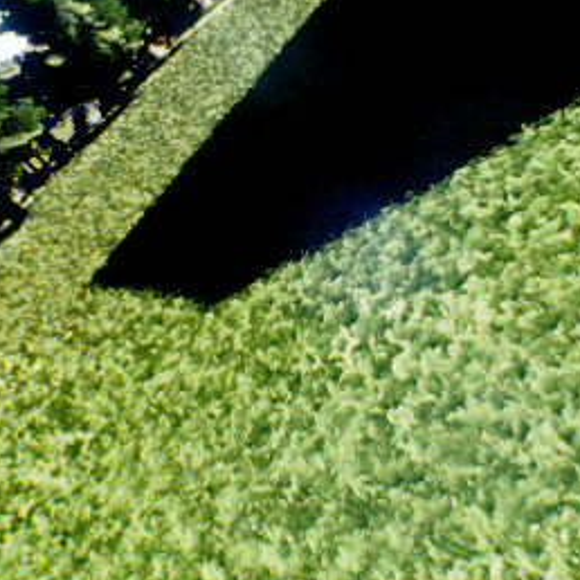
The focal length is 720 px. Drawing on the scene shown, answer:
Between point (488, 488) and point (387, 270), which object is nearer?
point (488, 488)

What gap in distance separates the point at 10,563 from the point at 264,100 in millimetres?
6322

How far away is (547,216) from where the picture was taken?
3513 mm

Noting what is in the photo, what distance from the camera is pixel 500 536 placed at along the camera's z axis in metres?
2.59

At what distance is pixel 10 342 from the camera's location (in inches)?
353

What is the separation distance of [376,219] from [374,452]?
1.87 metres

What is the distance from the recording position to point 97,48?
912 inches

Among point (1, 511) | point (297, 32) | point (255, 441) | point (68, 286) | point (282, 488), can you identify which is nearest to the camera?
point (282, 488)

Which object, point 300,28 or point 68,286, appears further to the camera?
point 300,28

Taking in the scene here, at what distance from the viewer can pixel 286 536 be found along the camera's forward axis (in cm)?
324

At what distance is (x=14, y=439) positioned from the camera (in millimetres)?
6476

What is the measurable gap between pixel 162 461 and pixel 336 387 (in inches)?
49.7

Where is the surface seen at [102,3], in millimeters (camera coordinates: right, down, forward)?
(-6582, -10018, 23752)

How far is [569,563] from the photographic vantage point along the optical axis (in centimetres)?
239

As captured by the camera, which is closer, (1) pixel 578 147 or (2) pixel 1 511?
(1) pixel 578 147

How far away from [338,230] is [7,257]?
37.3 feet

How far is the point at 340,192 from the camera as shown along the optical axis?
5391mm

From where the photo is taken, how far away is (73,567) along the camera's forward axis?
4355 millimetres

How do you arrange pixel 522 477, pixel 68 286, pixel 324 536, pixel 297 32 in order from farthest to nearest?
1. pixel 297 32
2. pixel 68 286
3. pixel 324 536
4. pixel 522 477

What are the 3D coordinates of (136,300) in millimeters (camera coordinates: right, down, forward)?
(-1404, 36, 6773)

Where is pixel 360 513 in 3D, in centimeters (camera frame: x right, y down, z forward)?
(28, 85, 310)

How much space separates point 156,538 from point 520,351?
6.83 feet

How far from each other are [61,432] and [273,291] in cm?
215
